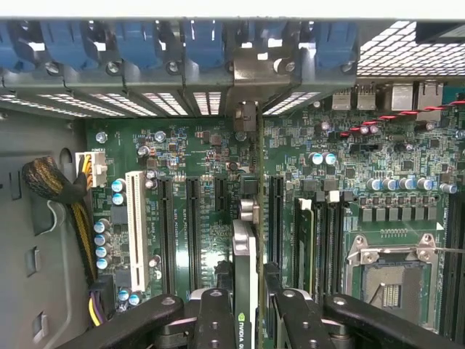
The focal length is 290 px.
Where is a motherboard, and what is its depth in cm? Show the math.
Position in the image: (359, 188)
Edges: (93, 212), (447, 219)
Size in pixels = sqrt((447 - 93)**2 + (219 - 212)**2) = 354 px
Actual size ~ 27.5 cm
Distance from the camera = focal length * actual size / size in pixels = 290 * 27.5 / 354 = 22.5 cm
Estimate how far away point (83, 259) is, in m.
0.206
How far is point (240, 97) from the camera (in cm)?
12.8
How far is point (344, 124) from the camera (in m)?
0.213
